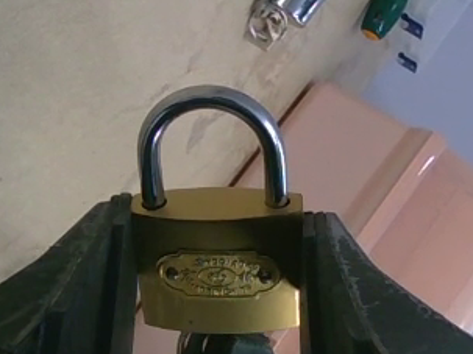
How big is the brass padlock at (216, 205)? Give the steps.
Physical size ≈ 4.9 cm
Edge pixels: (216, 86), (216, 332)
Size in the image = 332 - 86 = 246 px
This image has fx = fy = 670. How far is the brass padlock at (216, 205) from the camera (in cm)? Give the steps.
Depth = focal length · physical size / size in the image = 670 · 4.9 / 246 = 13.3 cm
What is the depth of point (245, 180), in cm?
54.5
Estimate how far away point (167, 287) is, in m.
0.133
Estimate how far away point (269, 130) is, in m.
0.134
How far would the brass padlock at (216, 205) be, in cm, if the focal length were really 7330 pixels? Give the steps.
Depth = focal length · physical size / size in the image = 7330 · 4.9 / 246 = 146.0 cm
